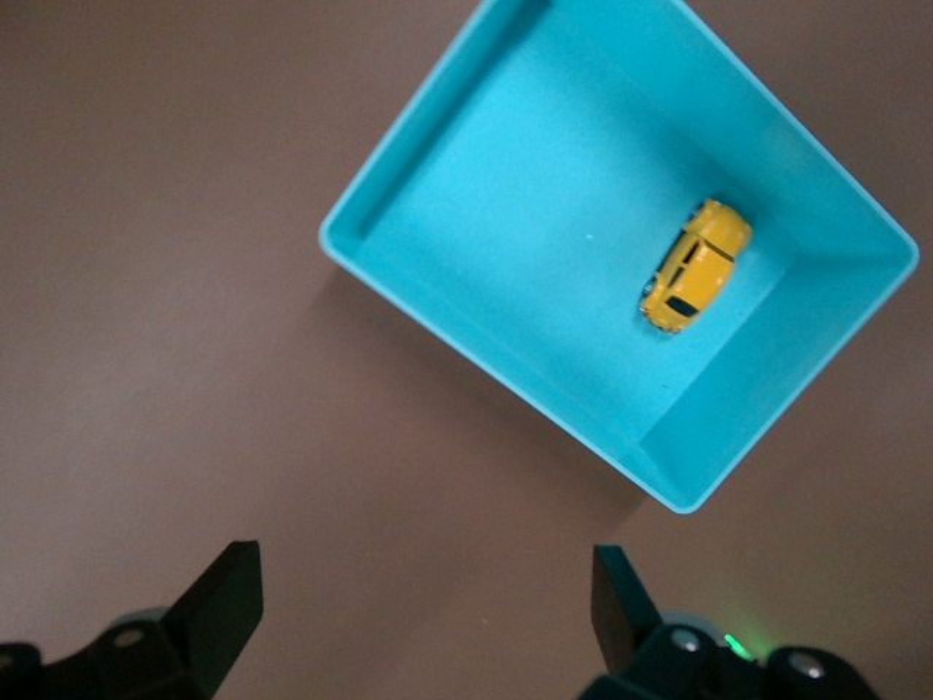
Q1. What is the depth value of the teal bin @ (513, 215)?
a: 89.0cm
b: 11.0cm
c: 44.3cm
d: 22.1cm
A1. c

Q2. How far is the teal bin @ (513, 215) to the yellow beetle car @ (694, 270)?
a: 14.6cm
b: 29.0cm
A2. a

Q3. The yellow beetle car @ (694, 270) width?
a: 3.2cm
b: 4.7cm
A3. b

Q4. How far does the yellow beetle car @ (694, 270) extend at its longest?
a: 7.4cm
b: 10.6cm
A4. b

